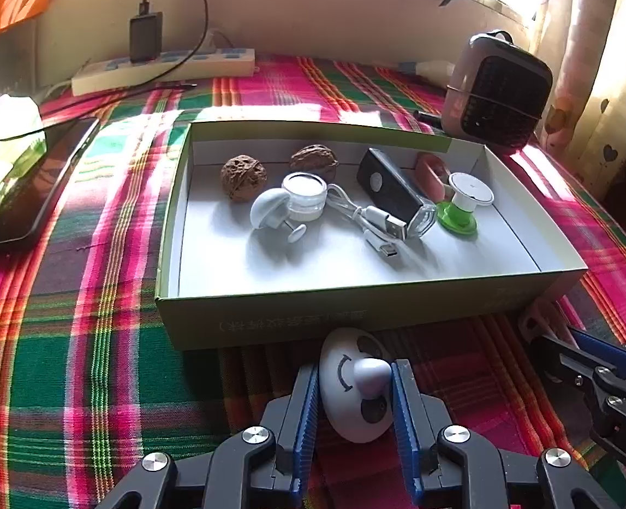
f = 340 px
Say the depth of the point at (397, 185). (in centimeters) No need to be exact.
I'd say 20 centimeters.

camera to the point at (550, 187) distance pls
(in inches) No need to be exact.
13 inches, roughly.

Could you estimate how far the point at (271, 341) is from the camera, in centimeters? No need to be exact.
Roughly 14 centimeters from the viewpoint.

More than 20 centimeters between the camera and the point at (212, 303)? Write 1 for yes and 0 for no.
0

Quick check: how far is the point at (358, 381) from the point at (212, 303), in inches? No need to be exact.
I get 2 inches.

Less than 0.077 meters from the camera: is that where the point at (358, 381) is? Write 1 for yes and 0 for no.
0

